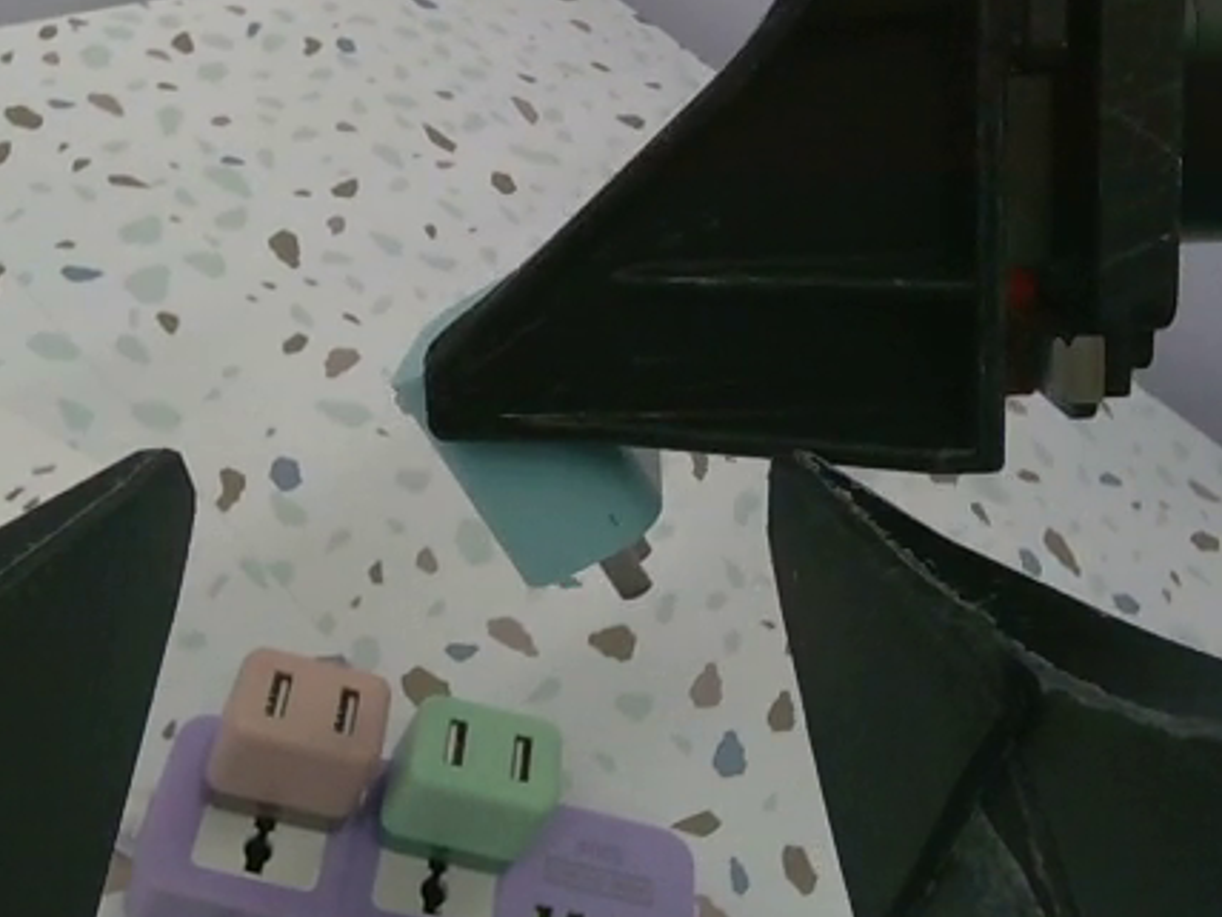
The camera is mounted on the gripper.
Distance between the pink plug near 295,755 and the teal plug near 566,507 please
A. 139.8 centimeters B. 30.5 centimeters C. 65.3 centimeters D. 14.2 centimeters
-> D. 14.2 centimeters
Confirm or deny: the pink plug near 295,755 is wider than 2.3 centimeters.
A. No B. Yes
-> B. Yes
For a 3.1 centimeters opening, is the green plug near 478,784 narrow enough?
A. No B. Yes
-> A. No
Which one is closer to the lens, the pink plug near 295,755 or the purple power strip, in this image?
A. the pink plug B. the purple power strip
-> A. the pink plug
